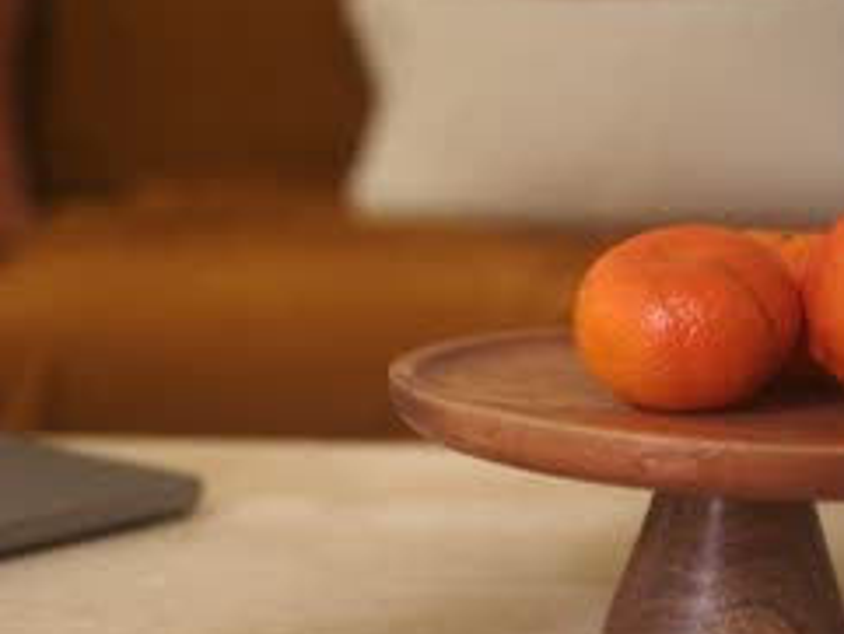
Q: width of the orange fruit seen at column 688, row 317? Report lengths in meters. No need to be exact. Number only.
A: 0.08
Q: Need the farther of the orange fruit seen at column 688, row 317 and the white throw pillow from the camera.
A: white throw pillow
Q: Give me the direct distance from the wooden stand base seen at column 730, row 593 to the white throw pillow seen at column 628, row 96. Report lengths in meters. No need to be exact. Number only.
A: 1.45
